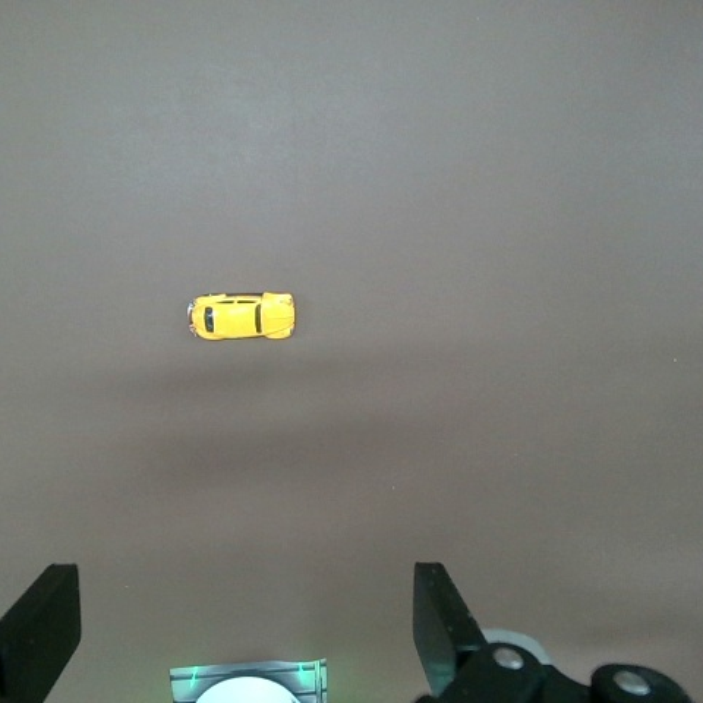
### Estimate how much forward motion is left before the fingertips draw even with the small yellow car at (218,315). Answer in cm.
41.4 cm.

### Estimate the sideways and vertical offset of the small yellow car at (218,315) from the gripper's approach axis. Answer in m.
0.056 m left, then 0.069 m up.

